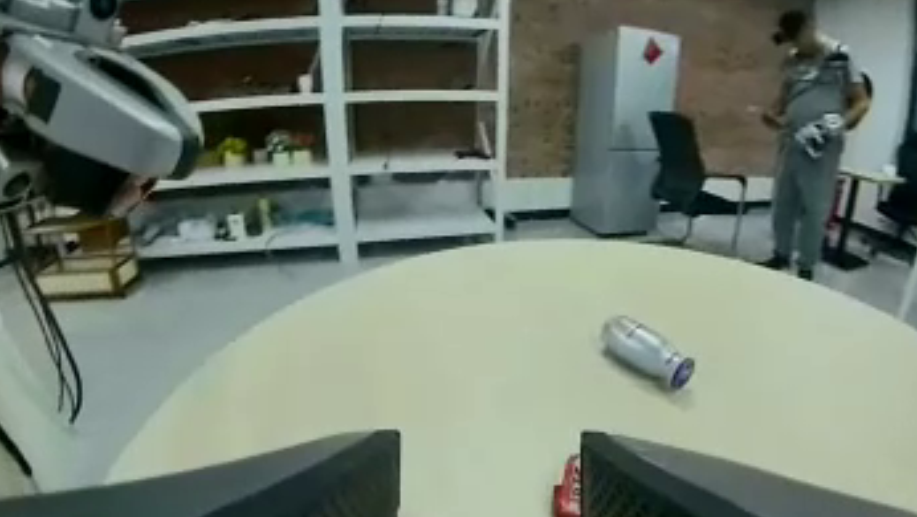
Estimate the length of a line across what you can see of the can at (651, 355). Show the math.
Actual size ≈ 10.6 cm
Endpoints: (602, 327), (689, 377)
Size in pixels = √((689 − 602)² + (377 − 327)²) = 100 px
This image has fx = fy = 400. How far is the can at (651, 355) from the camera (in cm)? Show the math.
Distance from the camera = focal length × actual size / size in pixels = 400 × 10.6 / 100 = 42.4 cm
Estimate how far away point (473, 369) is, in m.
0.420
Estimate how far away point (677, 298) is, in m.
0.562
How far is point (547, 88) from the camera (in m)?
2.949
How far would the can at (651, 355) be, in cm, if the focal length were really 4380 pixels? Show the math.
Distance from the camera = focal length × actual size / size in pixels = 4380 × 10.6 / 100 = 464.3 cm
